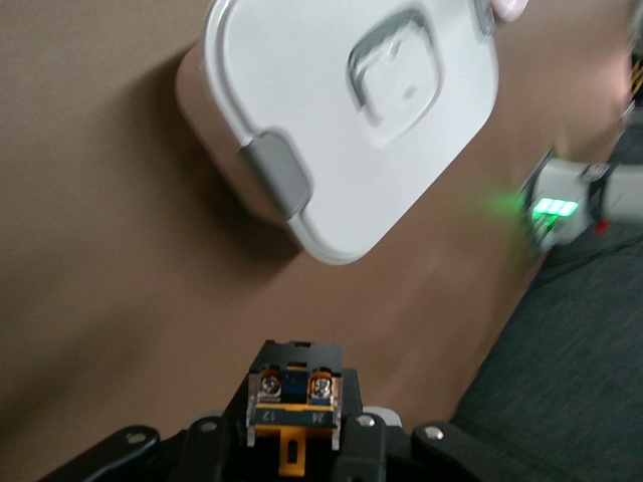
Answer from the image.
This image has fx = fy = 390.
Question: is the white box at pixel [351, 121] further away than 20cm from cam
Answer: yes

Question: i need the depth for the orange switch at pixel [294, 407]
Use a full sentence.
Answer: The range from the camera to the orange switch at pixel [294, 407] is 11.6cm.

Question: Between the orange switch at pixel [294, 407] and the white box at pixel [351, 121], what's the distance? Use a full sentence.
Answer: The distance from the orange switch at pixel [294, 407] to the white box at pixel [351, 121] is 26.3cm.

